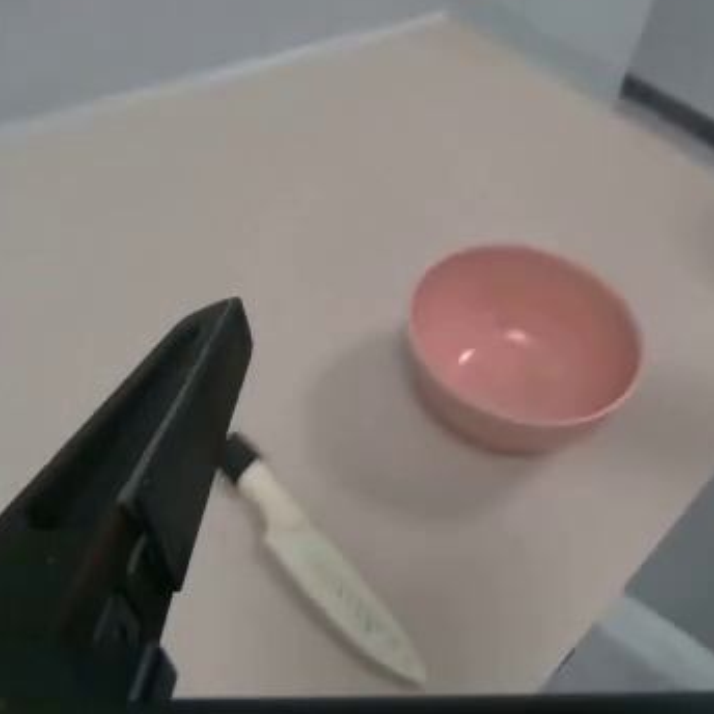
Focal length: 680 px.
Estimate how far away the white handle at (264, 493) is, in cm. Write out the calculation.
True span ≈ 4.3 cm
Edge pixels: (246, 470), (292, 527)
Span in pixels = √((292 - 246)² + (527 - 470)²) = 73 px
Distance = focal length · true span / span in pixels = 680 · 4.3 / 73 = 40.1 cm
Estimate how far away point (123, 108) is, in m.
0.63
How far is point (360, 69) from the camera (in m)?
0.77
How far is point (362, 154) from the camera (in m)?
0.66
